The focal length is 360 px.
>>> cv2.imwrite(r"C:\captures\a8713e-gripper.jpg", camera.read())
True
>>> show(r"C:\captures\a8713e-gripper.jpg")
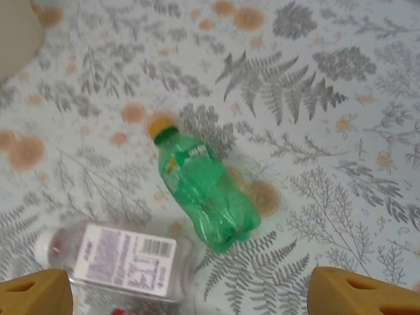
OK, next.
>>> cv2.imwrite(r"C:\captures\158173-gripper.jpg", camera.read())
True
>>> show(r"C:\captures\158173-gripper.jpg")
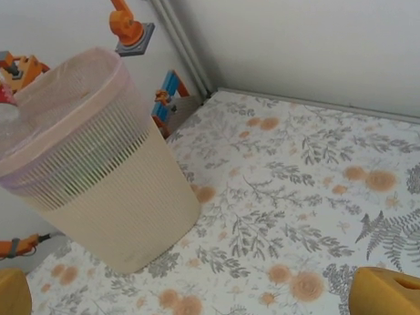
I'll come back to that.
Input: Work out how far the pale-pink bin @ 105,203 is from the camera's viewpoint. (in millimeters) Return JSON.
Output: {"answer_mm": 515}
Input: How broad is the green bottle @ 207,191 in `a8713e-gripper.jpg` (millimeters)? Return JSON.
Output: {"answer_mm": 59}
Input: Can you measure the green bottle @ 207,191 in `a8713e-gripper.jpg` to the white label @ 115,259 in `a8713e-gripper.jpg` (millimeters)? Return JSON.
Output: {"answer_mm": 110}
